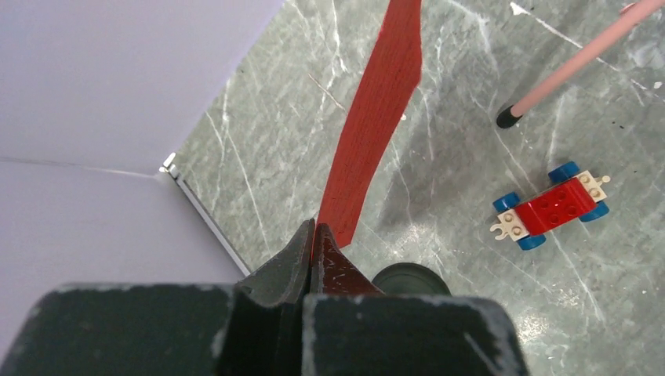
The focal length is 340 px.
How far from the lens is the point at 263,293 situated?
0.074 m

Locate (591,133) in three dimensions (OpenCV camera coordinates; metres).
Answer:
(0.278, -0.061, 0.358)

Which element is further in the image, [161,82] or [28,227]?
[161,82]

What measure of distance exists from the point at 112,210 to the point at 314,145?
31.4 centimetres

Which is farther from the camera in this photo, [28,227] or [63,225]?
[63,225]

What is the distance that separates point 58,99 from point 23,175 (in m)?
0.112

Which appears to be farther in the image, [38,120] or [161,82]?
[161,82]

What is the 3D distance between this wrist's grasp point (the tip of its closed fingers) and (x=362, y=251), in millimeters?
319

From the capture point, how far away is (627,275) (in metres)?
0.342

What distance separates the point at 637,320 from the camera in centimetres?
33.8

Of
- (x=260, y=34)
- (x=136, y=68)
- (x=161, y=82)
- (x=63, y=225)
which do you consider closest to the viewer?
(x=63, y=225)

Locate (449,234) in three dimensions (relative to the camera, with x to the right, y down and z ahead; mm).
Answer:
(144, 54, 413)

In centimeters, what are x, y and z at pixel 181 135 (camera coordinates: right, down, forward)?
(-26.6, -9.6, 59.8)

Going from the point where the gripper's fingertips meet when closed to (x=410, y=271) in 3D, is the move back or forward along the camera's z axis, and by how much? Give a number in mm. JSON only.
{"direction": "forward", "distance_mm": 270}

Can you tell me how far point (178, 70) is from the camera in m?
0.501

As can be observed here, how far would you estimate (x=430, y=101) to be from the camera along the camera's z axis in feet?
1.403

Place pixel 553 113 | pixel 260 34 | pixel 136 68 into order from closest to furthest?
1. pixel 553 113
2. pixel 136 68
3. pixel 260 34

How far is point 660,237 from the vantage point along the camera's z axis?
0.333 meters

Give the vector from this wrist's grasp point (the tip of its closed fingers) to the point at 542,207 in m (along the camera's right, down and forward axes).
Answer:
(0.206, -0.001, 0.169)

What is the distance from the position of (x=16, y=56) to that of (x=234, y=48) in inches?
10.43

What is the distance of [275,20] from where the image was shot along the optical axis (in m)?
0.527

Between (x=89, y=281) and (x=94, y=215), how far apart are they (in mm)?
115

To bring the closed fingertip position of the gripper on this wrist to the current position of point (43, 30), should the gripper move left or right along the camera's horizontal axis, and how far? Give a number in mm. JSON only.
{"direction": "left", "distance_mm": 305}

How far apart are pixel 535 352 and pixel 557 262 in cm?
10.5

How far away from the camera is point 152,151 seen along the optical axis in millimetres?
586

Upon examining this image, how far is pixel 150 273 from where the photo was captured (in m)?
0.452

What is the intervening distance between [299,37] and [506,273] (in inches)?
16.87
